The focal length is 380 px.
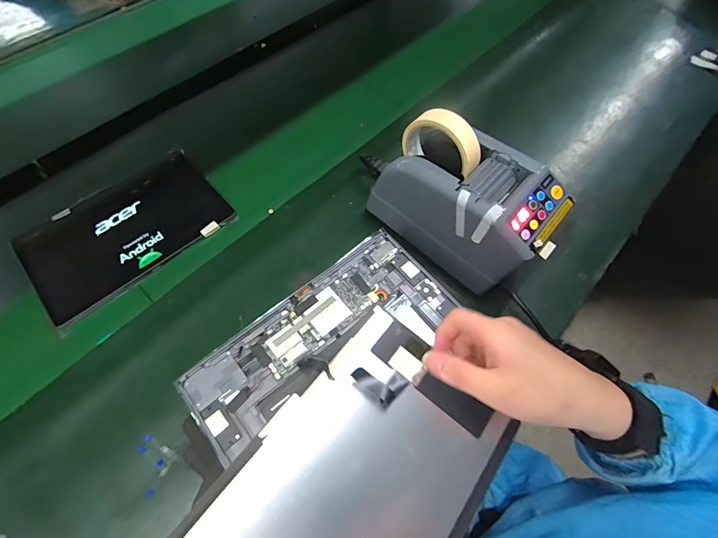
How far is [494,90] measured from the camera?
0.649 metres

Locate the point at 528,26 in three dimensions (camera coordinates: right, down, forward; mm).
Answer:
(344, -494, 750)

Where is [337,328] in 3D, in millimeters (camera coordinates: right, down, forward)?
(-21, 59, 378)

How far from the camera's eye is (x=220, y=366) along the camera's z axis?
1.165 feet

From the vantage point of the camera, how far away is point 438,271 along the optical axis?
50.4 centimetres

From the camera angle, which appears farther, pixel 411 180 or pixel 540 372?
pixel 411 180

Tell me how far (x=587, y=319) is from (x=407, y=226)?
1022mm

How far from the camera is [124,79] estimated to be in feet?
3.465

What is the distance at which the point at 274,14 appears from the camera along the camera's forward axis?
111.0 cm

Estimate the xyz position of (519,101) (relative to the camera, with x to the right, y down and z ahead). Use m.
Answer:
(0.278, -0.291, 0.644)

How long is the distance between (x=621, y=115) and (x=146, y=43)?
3.817 feet

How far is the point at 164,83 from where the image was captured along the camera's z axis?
1108 mm

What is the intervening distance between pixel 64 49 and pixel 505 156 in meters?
1.151

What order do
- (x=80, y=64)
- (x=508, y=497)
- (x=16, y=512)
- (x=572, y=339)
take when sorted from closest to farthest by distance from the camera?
(x=16, y=512) < (x=508, y=497) < (x=80, y=64) < (x=572, y=339)

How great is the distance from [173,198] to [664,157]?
791mm

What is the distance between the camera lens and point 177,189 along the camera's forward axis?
0.550 metres

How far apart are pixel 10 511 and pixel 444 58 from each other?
52.48 inches

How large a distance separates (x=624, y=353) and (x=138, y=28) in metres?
1.685

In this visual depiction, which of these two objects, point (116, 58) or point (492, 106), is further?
point (116, 58)

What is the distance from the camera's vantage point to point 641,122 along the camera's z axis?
0.663 metres

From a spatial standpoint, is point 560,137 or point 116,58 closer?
point 560,137

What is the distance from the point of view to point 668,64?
2.385ft

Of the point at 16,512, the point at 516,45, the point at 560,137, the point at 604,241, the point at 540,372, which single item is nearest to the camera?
the point at 540,372
